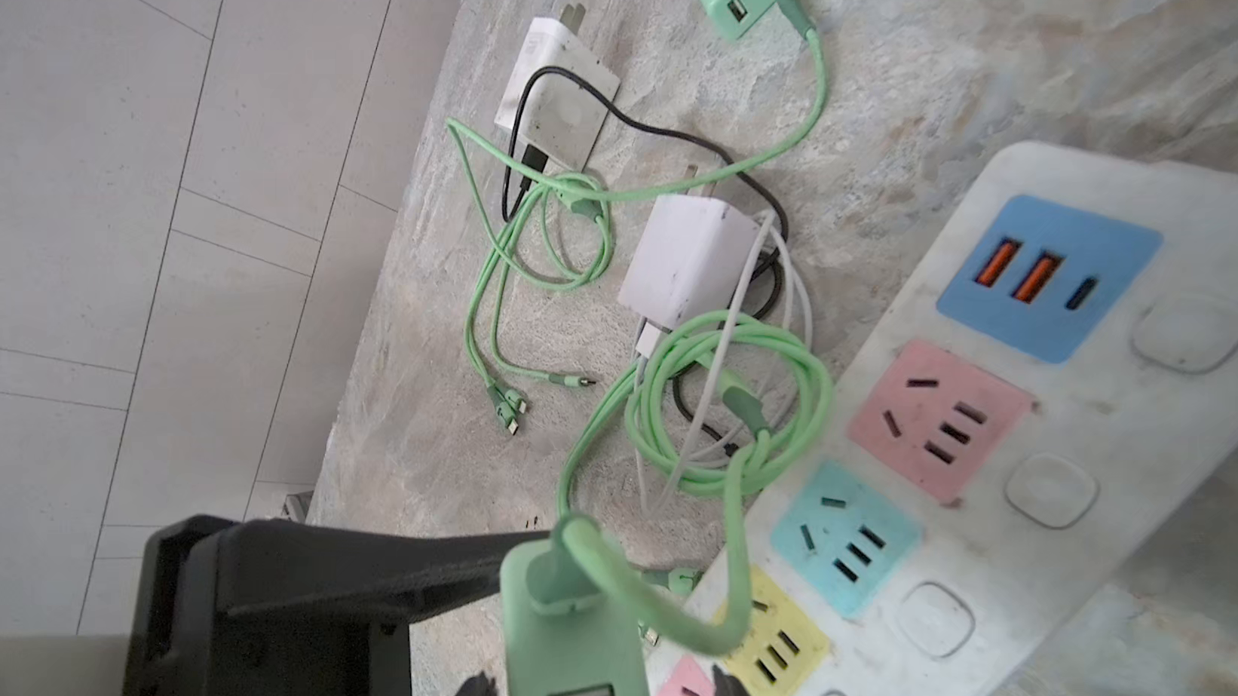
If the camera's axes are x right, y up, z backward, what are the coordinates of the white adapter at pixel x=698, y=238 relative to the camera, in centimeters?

(4.0, 6.6, -20.4)

